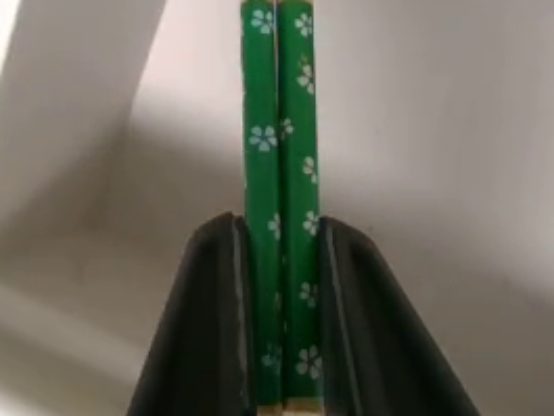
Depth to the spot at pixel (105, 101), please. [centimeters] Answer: 33.6
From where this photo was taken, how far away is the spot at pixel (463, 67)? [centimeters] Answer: 34.3
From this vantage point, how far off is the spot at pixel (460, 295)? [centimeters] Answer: 36.0
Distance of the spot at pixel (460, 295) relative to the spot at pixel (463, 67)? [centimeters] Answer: 11.5
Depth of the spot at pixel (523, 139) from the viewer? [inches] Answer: 13.5
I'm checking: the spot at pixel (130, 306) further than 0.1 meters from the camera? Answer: yes
